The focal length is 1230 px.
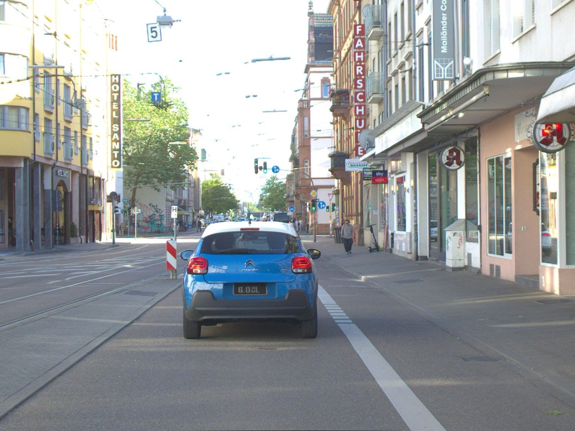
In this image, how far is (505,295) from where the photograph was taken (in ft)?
75.0

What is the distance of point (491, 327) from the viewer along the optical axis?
56.6ft

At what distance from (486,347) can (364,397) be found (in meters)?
4.83

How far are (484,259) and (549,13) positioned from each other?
908cm

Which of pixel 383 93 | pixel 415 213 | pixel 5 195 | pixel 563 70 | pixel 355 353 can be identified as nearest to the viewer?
pixel 355 353

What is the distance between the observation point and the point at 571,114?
16.9 metres

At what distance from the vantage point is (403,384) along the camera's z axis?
11.4m

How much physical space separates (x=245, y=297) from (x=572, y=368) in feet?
13.3

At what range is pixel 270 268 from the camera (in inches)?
578

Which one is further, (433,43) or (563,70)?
(433,43)

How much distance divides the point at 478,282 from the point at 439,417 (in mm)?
17489

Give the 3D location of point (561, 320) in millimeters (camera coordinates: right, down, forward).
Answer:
(3834, 1463, 17205)

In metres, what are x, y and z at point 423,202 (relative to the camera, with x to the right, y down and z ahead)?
(4.88, -0.48, 44.05)

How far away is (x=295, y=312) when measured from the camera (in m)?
14.6

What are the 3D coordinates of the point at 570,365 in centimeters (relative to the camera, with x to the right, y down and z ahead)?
(289, 152, 1257)

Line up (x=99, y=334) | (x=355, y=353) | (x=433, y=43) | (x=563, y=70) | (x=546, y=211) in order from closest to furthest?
(x=355, y=353)
(x=99, y=334)
(x=563, y=70)
(x=546, y=211)
(x=433, y=43)

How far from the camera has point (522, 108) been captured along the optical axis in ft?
80.7

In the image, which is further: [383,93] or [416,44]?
[383,93]

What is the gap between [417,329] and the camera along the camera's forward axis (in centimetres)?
1719

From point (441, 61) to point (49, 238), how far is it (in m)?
37.5

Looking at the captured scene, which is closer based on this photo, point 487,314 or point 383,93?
point 487,314

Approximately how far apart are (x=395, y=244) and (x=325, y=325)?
3446cm

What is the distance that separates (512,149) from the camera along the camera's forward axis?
26493 mm
